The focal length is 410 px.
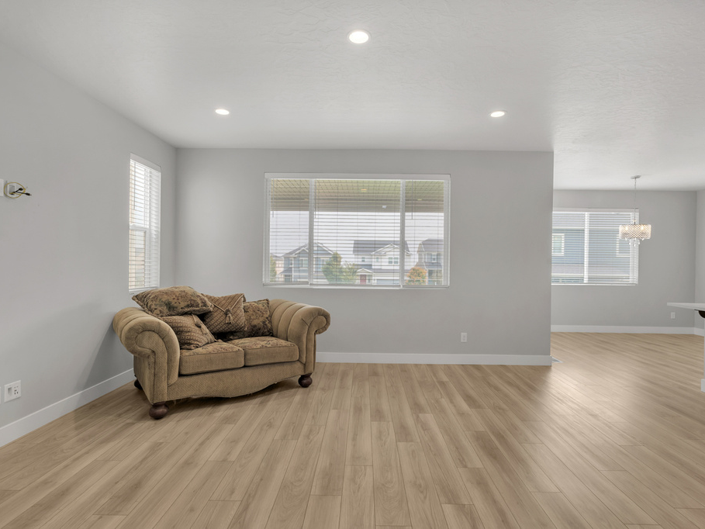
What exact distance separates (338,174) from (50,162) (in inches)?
113

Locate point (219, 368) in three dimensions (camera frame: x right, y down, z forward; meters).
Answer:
(-1.12, 0.88, 3.45)

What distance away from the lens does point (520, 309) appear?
493 centimetres

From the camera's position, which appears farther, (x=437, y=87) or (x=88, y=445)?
(x=437, y=87)

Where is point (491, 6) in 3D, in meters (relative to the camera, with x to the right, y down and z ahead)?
(0.73, -1.36, 2.13)

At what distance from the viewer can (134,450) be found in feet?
8.47

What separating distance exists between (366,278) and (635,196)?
5.60 meters

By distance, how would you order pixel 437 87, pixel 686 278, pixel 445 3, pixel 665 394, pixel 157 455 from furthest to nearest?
pixel 686 278, pixel 665 394, pixel 437 87, pixel 157 455, pixel 445 3

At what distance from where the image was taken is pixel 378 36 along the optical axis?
244 centimetres

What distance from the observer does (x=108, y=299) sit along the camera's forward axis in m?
3.70

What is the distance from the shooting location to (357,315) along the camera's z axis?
16.2 ft

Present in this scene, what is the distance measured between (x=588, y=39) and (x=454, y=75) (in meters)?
0.84

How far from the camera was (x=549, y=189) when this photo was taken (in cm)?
496

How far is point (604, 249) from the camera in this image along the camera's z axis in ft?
24.4

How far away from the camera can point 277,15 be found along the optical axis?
2257 mm

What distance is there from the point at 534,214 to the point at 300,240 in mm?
2894

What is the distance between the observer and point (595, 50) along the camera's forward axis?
2528mm

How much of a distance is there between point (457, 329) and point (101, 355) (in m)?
3.76

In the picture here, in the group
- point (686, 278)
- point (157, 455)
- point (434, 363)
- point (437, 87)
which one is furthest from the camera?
point (686, 278)

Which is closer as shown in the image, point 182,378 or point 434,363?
point 182,378

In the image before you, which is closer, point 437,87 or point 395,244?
point 437,87

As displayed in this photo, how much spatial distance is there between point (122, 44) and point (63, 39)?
35 cm

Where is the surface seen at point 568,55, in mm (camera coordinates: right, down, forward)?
(1390, -1347, 2601)
